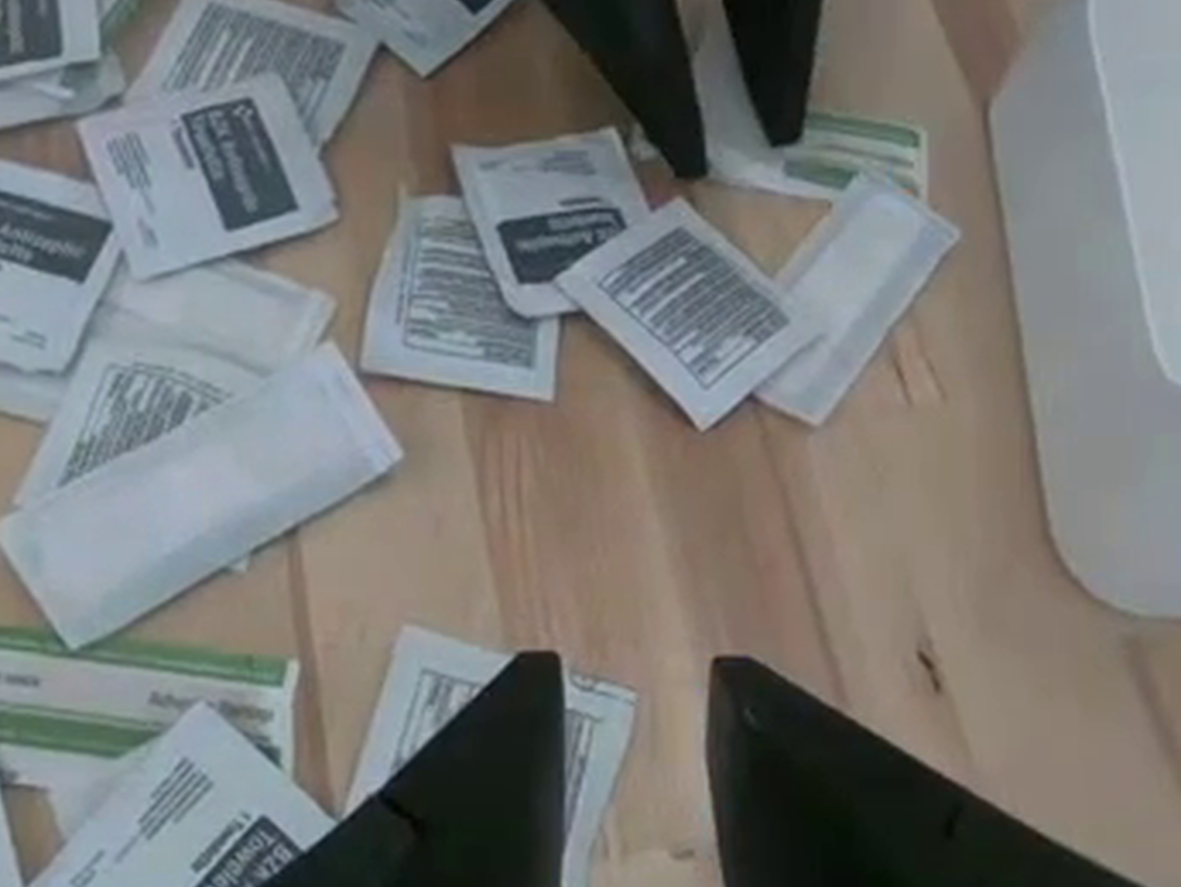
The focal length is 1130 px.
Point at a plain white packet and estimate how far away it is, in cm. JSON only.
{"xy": [124, 539], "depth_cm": 25.0}
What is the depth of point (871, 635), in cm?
26.7
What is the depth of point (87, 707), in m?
0.235
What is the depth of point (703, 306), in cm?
29.4
